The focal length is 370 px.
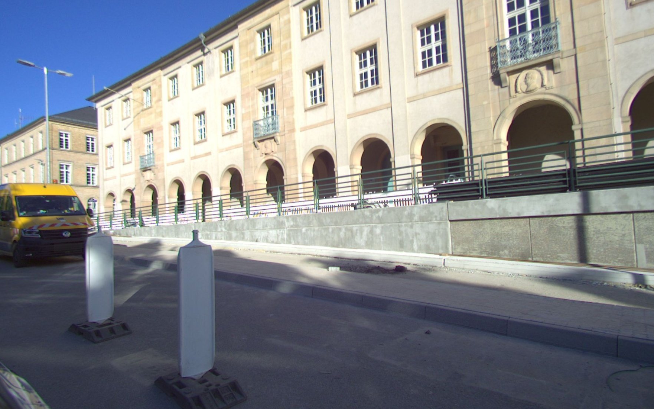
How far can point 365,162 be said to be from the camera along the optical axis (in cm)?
2165

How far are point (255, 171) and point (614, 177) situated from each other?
1824cm

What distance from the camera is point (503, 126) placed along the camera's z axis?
571 inches

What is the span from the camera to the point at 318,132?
20.2 meters

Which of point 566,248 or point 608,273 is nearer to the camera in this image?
point 608,273

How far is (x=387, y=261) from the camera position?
11.1m

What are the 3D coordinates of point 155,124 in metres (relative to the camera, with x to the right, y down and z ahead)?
(-14.24, -6.39, 30.18)

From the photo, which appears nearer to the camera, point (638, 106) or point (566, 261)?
point (566, 261)

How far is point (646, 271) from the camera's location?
7648mm

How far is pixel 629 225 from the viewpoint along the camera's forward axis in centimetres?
825

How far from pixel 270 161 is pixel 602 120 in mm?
16340

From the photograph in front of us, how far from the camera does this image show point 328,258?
12.3 m

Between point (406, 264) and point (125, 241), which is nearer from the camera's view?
point (406, 264)

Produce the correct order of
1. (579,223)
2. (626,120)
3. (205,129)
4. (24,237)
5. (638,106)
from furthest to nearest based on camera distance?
(205,129) > (638,106) > (626,120) > (24,237) > (579,223)

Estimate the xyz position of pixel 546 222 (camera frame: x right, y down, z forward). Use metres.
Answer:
(5.32, 0.43, 9.18)

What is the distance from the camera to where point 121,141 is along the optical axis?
33446 mm

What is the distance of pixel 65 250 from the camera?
1041 centimetres

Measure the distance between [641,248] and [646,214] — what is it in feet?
2.37

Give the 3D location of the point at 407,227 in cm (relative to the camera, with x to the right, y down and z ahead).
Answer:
(245, 68, 1140)

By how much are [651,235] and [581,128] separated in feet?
19.6

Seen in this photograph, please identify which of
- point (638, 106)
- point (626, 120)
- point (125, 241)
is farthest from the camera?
point (125, 241)

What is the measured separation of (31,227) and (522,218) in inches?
520

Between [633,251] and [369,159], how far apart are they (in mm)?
14394
